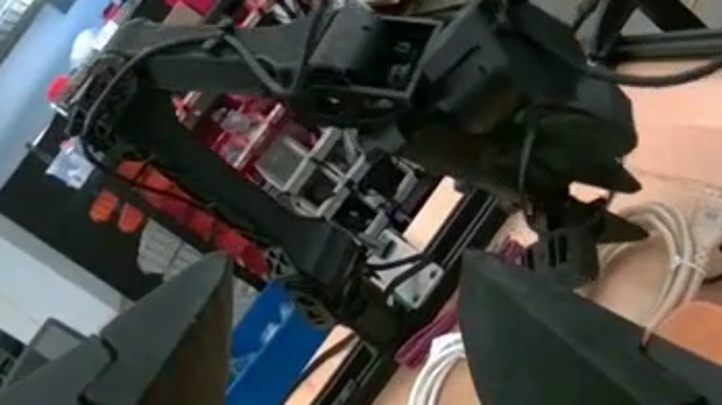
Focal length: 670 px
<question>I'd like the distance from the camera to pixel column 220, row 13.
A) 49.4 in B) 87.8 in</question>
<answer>B)</answer>
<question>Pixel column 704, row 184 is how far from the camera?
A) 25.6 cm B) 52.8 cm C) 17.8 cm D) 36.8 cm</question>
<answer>B)</answer>
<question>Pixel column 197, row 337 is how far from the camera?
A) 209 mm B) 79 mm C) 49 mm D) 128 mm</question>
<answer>B)</answer>
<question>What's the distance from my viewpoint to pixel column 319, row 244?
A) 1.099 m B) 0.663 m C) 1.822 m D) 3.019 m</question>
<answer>B)</answer>
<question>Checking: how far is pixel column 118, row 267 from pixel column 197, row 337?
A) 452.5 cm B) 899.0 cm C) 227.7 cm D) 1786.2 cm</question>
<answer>A)</answer>
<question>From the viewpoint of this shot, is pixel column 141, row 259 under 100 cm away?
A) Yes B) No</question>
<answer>B)</answer>
